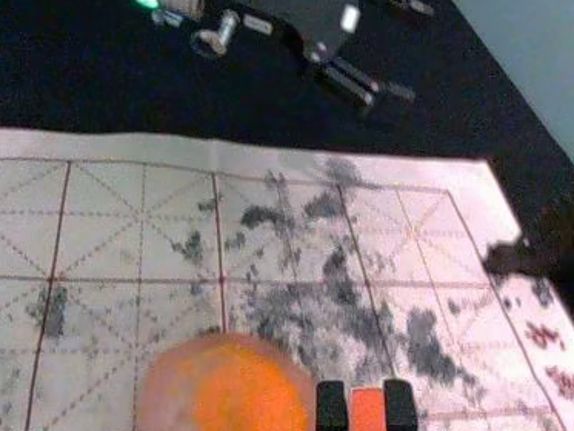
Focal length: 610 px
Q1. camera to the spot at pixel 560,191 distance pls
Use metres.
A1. 0.536

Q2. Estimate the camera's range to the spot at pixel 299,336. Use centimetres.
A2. 37.1

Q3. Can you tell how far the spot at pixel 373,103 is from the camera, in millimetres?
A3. 381

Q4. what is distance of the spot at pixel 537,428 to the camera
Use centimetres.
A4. 35.4

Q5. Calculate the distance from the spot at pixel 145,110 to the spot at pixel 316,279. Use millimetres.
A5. 204

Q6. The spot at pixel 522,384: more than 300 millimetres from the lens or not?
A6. Yes.

